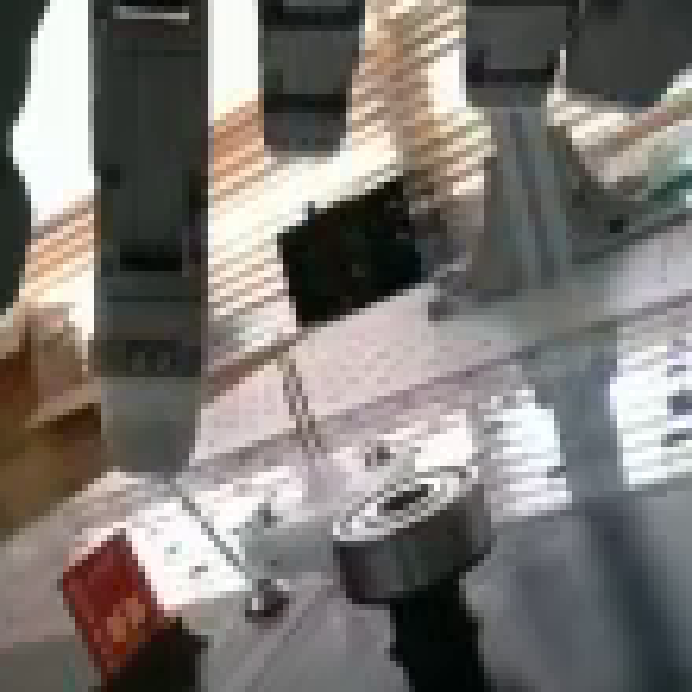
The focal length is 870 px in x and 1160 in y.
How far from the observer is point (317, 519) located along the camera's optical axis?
0.702 ft

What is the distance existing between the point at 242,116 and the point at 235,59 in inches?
6.15

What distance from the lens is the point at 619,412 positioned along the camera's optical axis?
0.223m

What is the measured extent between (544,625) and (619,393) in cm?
12.9

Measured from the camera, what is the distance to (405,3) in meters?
2.698

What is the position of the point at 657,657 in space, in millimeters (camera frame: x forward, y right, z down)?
(104, 37, 28)

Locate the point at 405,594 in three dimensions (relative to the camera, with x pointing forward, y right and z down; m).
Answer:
(0.120, 0.008, 0.026)

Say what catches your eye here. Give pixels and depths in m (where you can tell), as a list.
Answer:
- ring (405,531)
- pcb board (116,607): 0.151 m

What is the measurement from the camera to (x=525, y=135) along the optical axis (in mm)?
514

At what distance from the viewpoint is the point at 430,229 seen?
8.975 ft

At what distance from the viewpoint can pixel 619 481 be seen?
18.1 centimetres

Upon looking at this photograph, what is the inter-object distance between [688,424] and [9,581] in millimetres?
253

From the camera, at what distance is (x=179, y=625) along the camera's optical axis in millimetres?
159

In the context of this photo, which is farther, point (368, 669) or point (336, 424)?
point (336, 424)

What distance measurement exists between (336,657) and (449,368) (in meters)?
0.244

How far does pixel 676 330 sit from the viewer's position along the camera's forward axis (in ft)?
0.896
